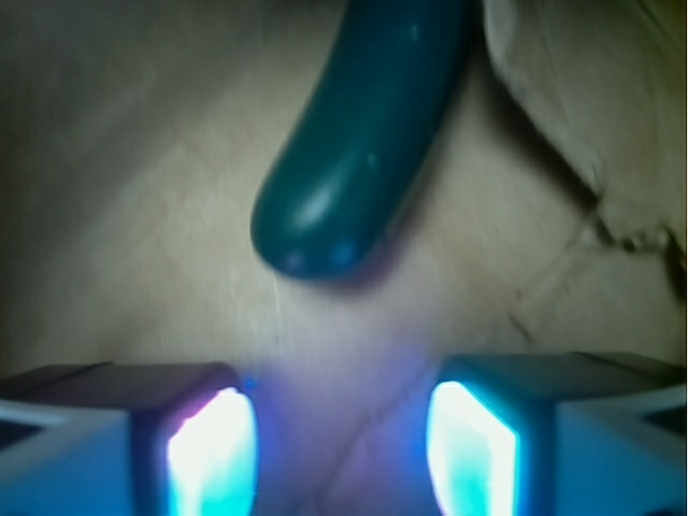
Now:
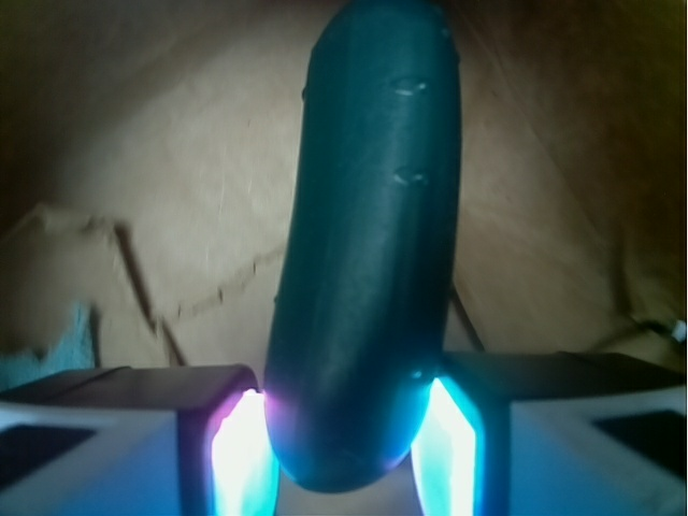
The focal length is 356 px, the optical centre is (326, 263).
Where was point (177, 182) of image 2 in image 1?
[192, 304]
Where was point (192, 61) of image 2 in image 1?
[188, 106]
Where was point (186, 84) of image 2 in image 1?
[183, 143]
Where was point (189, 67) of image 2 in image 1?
[184, 115]
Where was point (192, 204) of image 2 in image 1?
[225, 338]
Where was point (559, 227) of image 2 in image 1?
out of view
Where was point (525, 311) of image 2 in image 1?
out of view
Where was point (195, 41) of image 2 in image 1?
[186, 74]
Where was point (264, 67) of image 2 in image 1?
[303, 88]
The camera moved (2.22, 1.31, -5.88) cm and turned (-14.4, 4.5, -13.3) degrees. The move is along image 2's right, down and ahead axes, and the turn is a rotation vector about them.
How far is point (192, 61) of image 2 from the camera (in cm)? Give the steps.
In image 1: (188, 106)
Lens distortion: too large to triangulate
Estimated depth ≈ 12.0 cm
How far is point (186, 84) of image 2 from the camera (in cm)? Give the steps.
In image 1: (183, 143)
Lens distortion: small
With the camera's turn undone = (183, 143) rotated by (14.4, -4.5, 13.3) degrees = (175, -16)
Shift in y = -16 - 84 = -100 px
Pixels from centre = -16 - 263 = -279 px
Depth = (focal length × move down - pixels from centre × move ahead) / shift = (356 × 1.31 - (-279) × (-5.88)) / (-100) = (466.36 - 1640.52) / (-100) = -1174.16 / (-100) = 11.7 cm
